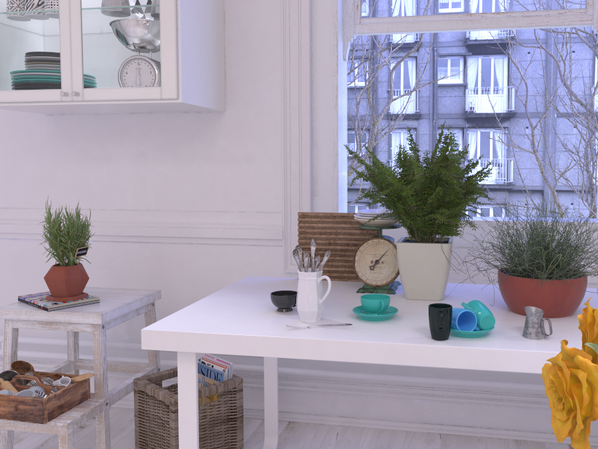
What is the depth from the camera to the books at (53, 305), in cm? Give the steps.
Edge pixels: (17, 300), (99, 300)
Physical size across the view ≈ 29.1 cm
Size in pixels = 99 - 17 = 82 px
Focal length ≈ 620 px
Distance = focal length * physical size / size in pixels = 620 * 29.1 / 82 = 220.0 cm
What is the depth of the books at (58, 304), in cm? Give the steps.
Edge pixels: (18, 300), (99, 301)
Physical size across the view ≈ 28.8 cm
Size in pixels = sqrt((99 - 18)^2 + (301 - 300)^2) = 81 px
Distance = focal length * physical size / size in pixels = 620 * 28.8 / 81 = 220.4 cm
